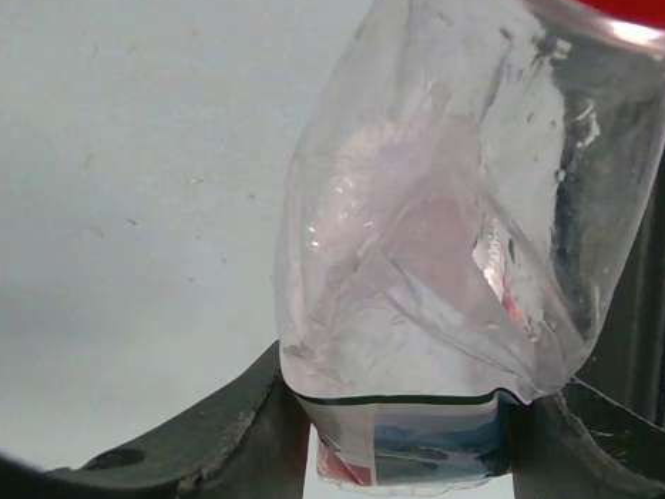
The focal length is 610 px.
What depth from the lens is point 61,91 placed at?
333 millimetres

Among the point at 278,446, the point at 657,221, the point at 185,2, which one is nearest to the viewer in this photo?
the point at 278,446

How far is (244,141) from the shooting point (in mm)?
324

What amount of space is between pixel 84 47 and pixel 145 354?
15.8cm

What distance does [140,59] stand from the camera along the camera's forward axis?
32.8 centimetres

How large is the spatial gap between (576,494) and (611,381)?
10.35 inches

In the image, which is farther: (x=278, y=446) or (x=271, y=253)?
(x=271, y=253)

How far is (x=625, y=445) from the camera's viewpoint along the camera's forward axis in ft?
0.235

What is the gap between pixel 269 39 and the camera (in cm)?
32.1

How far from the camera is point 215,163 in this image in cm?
32.6

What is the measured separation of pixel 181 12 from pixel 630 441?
0.311 metres

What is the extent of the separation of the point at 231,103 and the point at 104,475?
10.86 inches

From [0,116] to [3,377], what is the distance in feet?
0.438

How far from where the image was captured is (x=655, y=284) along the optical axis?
30.0cm

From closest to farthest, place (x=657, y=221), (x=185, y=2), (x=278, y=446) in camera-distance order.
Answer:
1. (x=278, y=446)
2. (x=657, y=221)
3. (x=185, y=2)

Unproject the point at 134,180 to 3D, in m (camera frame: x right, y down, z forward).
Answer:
(-0.099, -0.035, 0.331)

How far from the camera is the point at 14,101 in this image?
33.6 centimetres

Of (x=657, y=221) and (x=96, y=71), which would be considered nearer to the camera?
(x=657, y=221)

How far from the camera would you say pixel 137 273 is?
1.091ft

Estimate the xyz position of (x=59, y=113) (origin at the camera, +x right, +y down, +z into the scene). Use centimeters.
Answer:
(-13.6, -6.8, 33.4)

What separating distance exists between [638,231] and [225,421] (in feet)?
0.908

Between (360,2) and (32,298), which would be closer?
(360,2)

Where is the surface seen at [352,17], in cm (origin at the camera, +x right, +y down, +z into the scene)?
(1.1, -11.8, 31.6)
